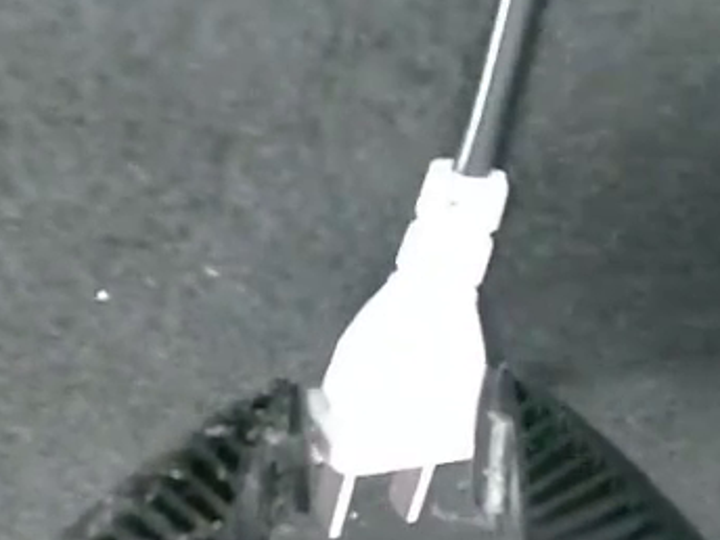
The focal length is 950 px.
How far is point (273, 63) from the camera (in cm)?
10.8
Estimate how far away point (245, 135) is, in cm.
11.3
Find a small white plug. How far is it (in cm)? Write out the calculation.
Position in the image: (394, 407)
Opposite edges: (340, 340), (485, 363)
Span in pixels = sqrt((485 - 340)**2 + (363 - 340)**2) = 147 px
Physical span ~ 1.9 cm
Depth = focal length * physical span / span in pixels = 950 * 1.9 / 147 = 12.3 cm
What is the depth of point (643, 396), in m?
0.13
